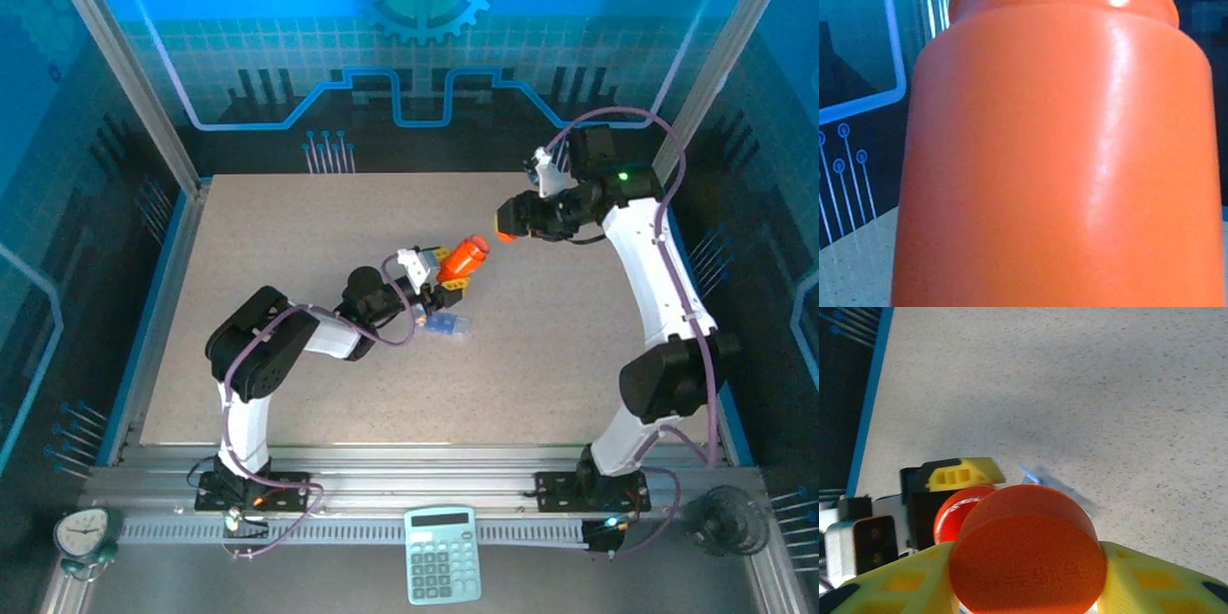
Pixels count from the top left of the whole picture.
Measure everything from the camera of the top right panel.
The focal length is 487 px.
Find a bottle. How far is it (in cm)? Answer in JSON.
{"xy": [1057, 229], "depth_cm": 5.8}
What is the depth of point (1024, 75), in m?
0.06
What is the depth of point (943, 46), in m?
0.07
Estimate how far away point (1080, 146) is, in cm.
6.1
